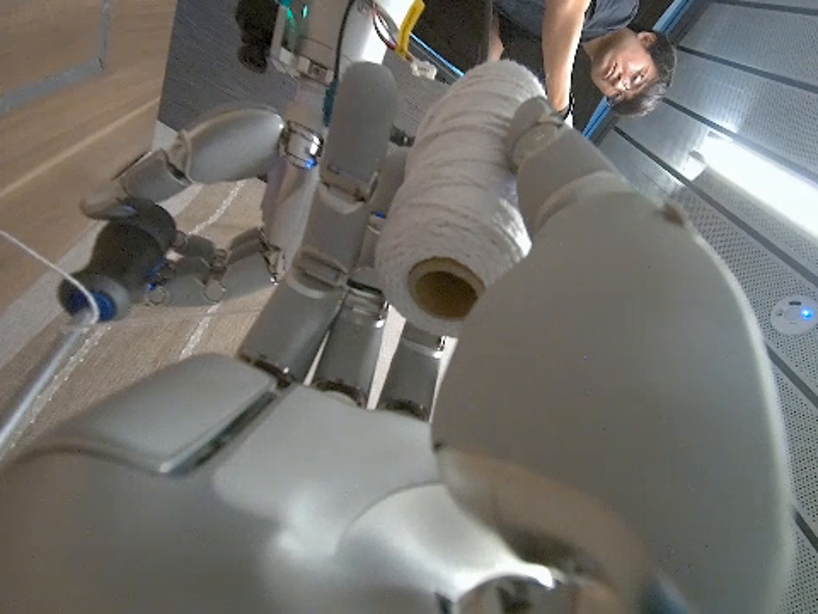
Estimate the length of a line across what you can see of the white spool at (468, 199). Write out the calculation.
Physical size: about 9.1 cm
Opposite edges: (424, 329), (516, 63)
Size in pixels = sqrt((516 - 424)^2 + (329 - 63)^2) = 281 px
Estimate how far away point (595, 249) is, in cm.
6.3
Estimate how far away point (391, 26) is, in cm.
25.3
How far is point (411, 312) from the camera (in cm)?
11.9
